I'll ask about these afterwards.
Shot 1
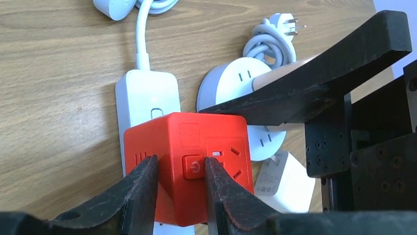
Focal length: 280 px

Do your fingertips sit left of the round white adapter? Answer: yes
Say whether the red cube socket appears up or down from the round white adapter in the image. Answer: down
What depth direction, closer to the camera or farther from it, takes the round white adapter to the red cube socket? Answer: closer
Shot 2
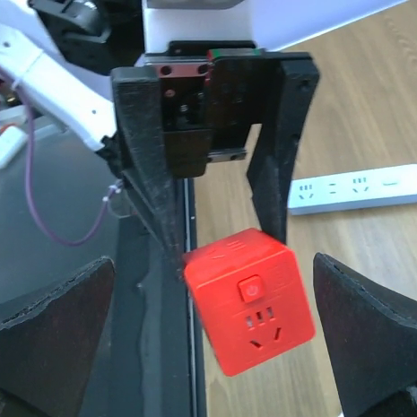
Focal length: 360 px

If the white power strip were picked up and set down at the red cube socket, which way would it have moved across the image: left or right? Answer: left
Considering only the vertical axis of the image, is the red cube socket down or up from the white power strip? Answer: down
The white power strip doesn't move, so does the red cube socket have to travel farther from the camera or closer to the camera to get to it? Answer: farther
